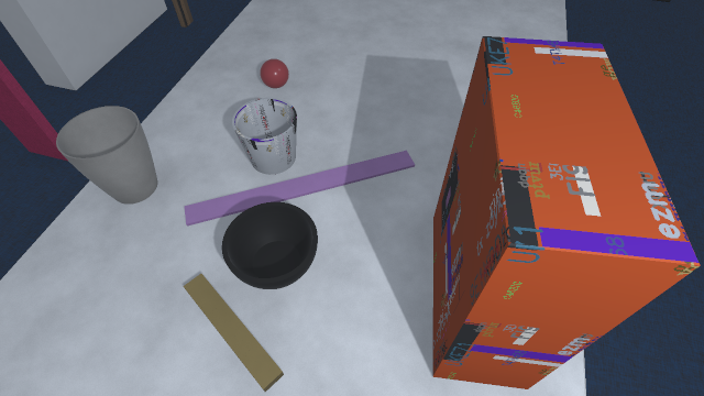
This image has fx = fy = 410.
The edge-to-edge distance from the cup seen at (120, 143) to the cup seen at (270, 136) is 3.5 inches.
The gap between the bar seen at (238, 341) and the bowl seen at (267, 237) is 1.0 inches.
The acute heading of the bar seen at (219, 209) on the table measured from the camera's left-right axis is 19 deg.
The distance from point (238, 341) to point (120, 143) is 10.5 inches.
